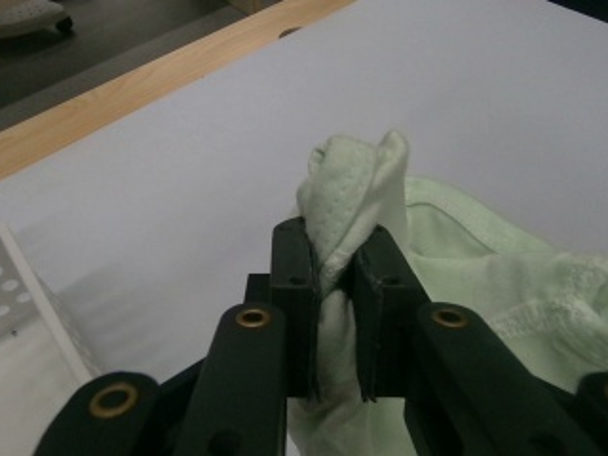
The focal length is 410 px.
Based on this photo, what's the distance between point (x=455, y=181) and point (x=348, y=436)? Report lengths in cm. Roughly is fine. 29
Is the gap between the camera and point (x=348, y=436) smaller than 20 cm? yes
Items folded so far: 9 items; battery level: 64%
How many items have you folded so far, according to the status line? 9 items so far
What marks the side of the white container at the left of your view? It has a pattern of round holes through it.
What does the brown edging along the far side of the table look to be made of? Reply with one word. Wood
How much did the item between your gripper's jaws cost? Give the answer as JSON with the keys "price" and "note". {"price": null, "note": "I can't tell the price from the photo."}
